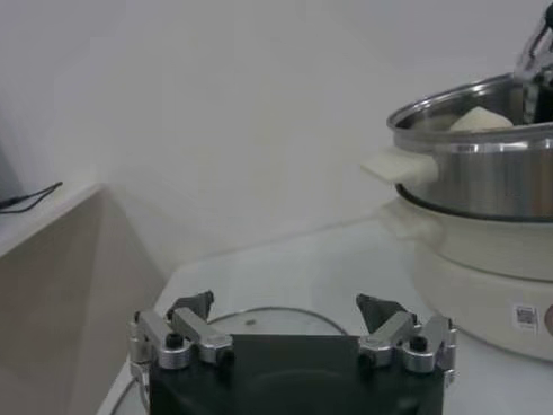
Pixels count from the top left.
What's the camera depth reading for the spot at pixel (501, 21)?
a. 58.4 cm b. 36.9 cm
a
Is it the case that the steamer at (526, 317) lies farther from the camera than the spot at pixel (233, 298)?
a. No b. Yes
a
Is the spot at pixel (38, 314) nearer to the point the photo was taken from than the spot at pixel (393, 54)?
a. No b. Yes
a
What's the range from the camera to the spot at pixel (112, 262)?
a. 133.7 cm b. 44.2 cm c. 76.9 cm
c
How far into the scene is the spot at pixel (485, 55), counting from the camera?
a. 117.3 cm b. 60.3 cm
b
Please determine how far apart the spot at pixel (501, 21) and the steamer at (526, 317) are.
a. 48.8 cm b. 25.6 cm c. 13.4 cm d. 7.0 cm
a
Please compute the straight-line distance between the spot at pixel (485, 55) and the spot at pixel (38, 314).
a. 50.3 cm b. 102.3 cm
b
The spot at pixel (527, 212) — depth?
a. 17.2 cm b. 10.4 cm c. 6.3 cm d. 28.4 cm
d
